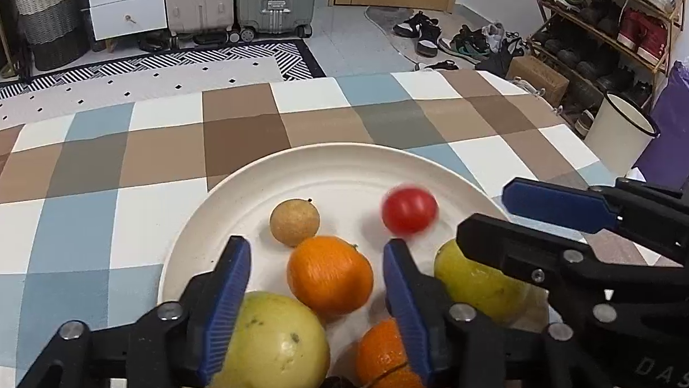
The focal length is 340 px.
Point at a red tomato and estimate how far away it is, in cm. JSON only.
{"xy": [409, 210], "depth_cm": 21.4}
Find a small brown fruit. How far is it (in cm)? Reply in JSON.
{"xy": [295, 222], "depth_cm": 21.0}
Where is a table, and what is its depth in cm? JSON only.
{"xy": [47, 197], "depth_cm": 23.7}
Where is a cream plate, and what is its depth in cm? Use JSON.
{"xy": [359, 169], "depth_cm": 27.0}
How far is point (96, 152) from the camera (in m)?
0.284
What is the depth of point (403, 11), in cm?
236.4
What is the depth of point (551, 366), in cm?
5.1
